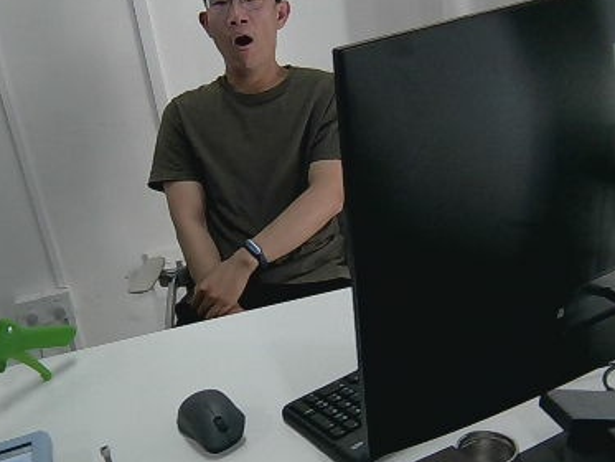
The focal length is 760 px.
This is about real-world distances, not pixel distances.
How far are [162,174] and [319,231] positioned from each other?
36.1 centimetres

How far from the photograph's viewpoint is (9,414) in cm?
98.5

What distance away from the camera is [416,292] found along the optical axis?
1.797 ft

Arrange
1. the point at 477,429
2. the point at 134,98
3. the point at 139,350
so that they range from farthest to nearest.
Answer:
the point at 134,98 > the point at 139,350 > the point at 477,429

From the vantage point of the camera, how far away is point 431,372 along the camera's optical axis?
0.581 m

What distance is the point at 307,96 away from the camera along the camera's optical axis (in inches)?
63.46

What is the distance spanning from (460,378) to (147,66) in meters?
1.801

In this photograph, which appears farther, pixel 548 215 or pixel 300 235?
pixel 300 235

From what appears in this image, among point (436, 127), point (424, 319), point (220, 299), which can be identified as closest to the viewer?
point (436, 127)

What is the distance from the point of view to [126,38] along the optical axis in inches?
85.03

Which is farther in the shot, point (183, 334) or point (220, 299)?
point (220, 299)

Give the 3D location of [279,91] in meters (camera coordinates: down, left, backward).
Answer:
(-0.289, 0.060, -1.605)

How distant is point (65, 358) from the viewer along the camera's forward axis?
1.113 metres

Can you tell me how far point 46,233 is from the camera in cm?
227.2

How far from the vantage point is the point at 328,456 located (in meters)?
0.814

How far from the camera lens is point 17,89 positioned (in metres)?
2.133

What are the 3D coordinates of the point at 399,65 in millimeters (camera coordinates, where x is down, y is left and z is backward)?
(-102, -57, -485)

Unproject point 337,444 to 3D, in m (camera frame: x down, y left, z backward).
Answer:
(0.228, -0.032, -0.807)

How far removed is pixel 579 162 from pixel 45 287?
204.9cm

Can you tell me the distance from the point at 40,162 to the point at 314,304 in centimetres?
135.4

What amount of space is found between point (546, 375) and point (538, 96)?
23.6 centimetres

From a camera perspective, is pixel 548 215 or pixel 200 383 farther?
pixel 200 383

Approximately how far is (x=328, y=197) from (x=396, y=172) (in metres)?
1.041
